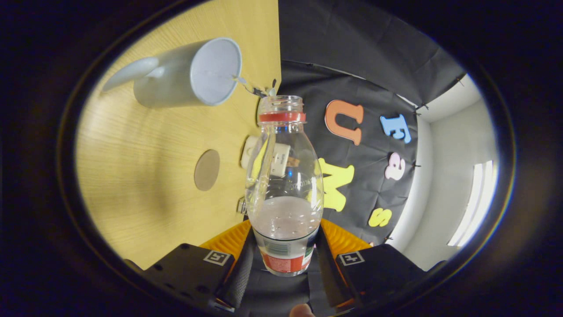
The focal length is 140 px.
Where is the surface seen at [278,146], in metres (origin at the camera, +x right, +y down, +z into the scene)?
(-0.005, -0.013, 0.091)

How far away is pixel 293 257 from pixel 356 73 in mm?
1300

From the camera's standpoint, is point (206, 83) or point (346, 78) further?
point (346, 78)

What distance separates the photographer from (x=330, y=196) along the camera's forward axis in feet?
2.905

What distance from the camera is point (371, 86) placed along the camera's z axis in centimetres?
90.1

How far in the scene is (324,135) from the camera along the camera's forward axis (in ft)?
2.827

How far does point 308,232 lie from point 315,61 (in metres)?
1.168

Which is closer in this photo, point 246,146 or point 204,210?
point 204,210

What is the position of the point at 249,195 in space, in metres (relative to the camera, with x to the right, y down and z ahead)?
(-0.026, 0.026, 0.100)

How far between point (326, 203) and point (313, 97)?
31.34 inches

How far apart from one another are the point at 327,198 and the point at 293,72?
1.030 metres

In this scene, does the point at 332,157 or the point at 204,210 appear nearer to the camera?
the point at 204,210

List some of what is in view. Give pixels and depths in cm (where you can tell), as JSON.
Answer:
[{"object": "round brown coaster", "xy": [207, 170], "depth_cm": 27.8}, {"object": "wooden table", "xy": [145, 176]}, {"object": "bright window", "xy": [475, 203]}, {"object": "white cup", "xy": [189, 75], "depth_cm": 4.9}, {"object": "clear plastic bottle", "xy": [283, 185]}]

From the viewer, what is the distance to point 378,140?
94.6 centimetres

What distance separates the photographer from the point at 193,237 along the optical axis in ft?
0.736

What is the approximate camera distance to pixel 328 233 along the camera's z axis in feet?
0.343

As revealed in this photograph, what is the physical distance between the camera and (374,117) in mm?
940

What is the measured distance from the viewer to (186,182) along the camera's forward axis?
0.211 metres
